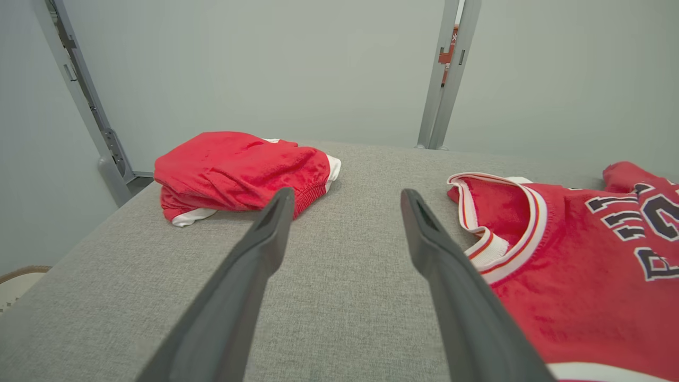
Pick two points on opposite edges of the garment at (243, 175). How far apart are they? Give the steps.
Physical size ~ 18.9 cm
Edge pixels: (158, 181), (339, 169)
Size in pixels = sqrt((339 - 158)**2 + (181 - 169)**2) = 181 px
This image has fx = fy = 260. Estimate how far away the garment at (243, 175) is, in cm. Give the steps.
Depth = focal length * physical size / size in pixels = 260 * 18.9 / 181 = 27.1 cm
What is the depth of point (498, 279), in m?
0.205
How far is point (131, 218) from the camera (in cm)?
29.0
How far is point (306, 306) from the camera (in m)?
0.198
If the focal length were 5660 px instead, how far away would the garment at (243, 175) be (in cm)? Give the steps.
Depth = focal length * physical size / size in pixels = 5660 * 18.9 / 181 = 591.0 cm
